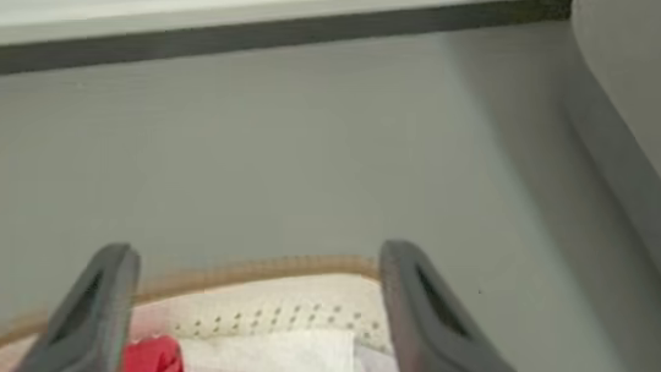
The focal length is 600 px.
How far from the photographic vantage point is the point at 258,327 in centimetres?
36.9

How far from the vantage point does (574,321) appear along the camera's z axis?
21.22 inches

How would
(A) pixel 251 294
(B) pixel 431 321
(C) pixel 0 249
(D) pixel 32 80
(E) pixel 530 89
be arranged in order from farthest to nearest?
1. (E) pixel 530 89
2. (D) pixel 32 80
3. (C) pixel 0 249
4. (A) pixel 251 294
5. (B) pixel 431 321

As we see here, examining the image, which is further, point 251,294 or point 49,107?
point 49,107

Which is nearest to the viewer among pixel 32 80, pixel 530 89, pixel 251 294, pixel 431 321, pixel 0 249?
pixel 431 321

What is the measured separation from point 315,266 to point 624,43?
33.5cm

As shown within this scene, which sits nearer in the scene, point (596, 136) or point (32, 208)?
point (32, 208)

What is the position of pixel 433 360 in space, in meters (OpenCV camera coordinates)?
(0.014, 0.023, 0.081)

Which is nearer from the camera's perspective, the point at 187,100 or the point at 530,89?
the point at 187,100

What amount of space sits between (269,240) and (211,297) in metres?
0.18

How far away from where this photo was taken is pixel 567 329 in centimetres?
53.3

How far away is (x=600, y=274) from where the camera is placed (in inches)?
22.48

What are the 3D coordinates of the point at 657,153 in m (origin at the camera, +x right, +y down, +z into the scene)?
(0.251, -0.024, 0.498)

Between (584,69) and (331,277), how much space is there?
343mm

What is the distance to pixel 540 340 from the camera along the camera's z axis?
1.705 ft

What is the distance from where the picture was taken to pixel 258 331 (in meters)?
0.37

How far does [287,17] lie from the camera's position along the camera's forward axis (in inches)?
22.70

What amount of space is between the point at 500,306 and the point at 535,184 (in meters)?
0.14

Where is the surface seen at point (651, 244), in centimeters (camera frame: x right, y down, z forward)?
(26.9, 5.0, 54.0)

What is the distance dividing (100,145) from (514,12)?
474mm

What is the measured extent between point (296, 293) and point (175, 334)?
7.6cm

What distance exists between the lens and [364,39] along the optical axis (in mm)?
652

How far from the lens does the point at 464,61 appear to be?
673 mm
